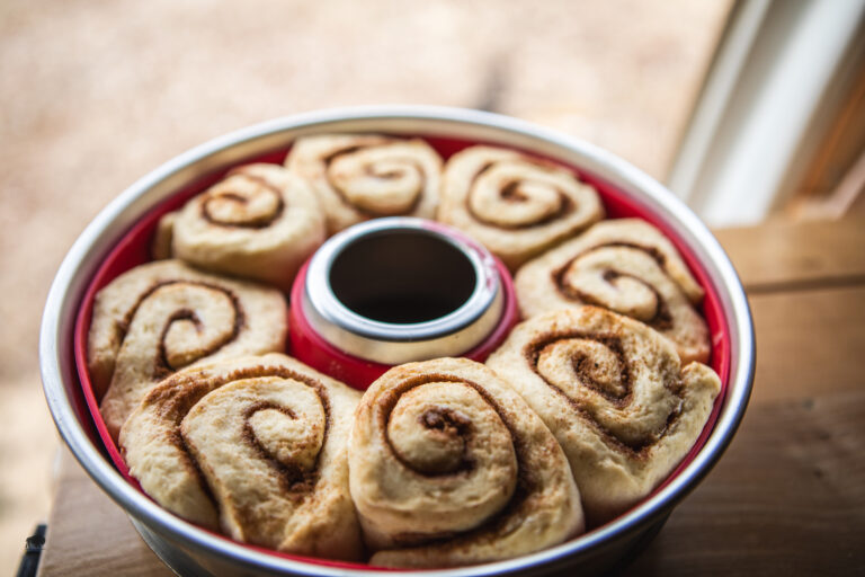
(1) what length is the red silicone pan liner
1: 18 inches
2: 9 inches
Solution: 2
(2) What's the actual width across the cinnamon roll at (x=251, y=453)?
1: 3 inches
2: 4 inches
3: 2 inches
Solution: 1
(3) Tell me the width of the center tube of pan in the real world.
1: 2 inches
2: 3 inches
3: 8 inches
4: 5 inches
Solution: 2
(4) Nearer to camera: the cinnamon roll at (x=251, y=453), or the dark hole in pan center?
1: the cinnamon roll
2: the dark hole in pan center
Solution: 1
